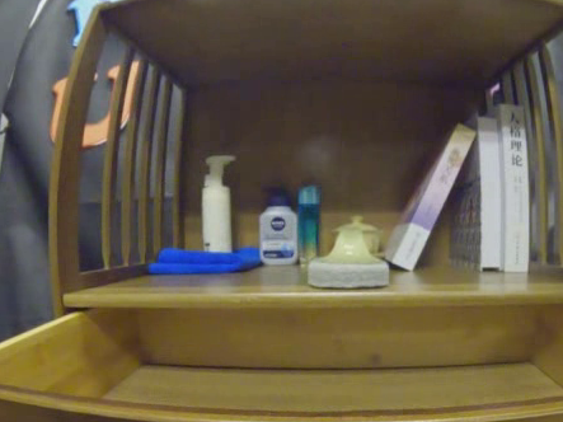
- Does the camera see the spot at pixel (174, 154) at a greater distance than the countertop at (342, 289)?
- yes
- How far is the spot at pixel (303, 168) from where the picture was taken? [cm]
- 73.1 cm
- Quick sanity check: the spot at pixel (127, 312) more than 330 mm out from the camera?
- yes
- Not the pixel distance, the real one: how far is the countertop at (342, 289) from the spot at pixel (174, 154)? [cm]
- 49.3 cm
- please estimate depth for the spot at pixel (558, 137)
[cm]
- 42.5 cm
